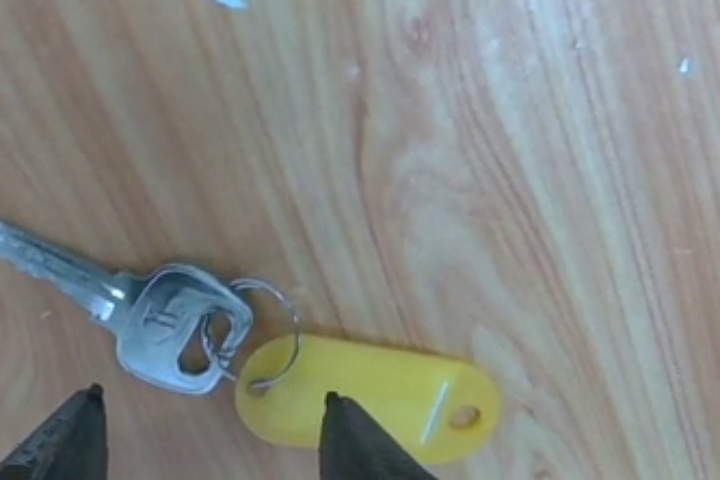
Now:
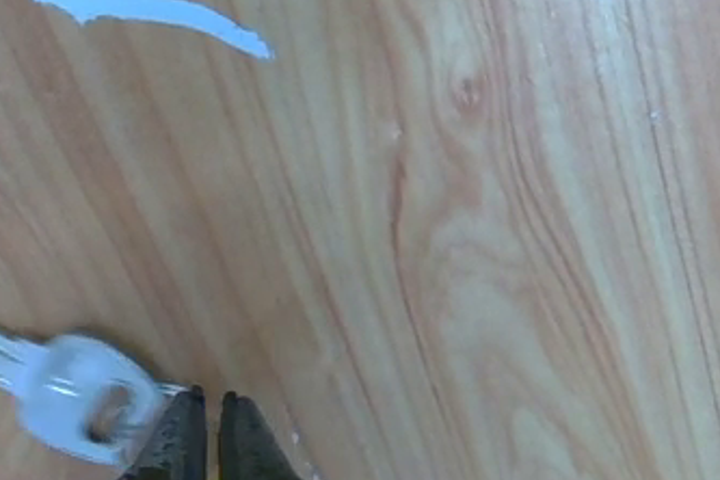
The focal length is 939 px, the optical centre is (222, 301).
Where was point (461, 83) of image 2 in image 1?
[411, 23]
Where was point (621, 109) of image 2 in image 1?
[550, 41]
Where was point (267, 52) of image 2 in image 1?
[240, 2]
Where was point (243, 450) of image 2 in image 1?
on the gripper
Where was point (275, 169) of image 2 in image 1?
[250, 110]
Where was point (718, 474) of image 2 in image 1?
[657, 379]
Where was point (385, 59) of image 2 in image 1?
[344, 4]
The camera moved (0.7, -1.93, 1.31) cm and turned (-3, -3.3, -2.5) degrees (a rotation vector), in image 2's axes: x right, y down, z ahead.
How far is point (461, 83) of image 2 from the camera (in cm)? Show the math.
In image 1: (411, 23)
Lens distortion: small
Corrected for the turn = (411, 23) rotated by (3, 3.3, 2.5) degrees = (485, -26)
Shift in y = -26 − 83 = -109 px
Pixels from centre = -26 − 301 = -327 px
Depth = (focal length × move down − pixels from centre × move ahead) ÷ shift = (939 × (-1.93) − (-327) × 1.31) ÷ (-109) = (-1812.27 − (-428.37)) ÷ (-109) = -1383.9 ÷ (-109) = 12.7 cm
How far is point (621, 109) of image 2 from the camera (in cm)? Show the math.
In image 1: (550, 41)
Lens distortion: small
Corrected for the turn = (550, 41) rotated by (3, 3.3, 2.5) degrees = (631, -3)
Shift in y = -3 − 109 = -112 px
Pixels from centre = -3 − 301 = -304 px
Depth = (focal length × move down − pixels from centre × move ahead) ÷ shift = (939 × (-1.93) − (-304) × 1.31) ÷ (-112) = (-1812.27 − (-398.24)) ÷ (-112) = -1414.03 ÷ (-112) = 12.6 cm
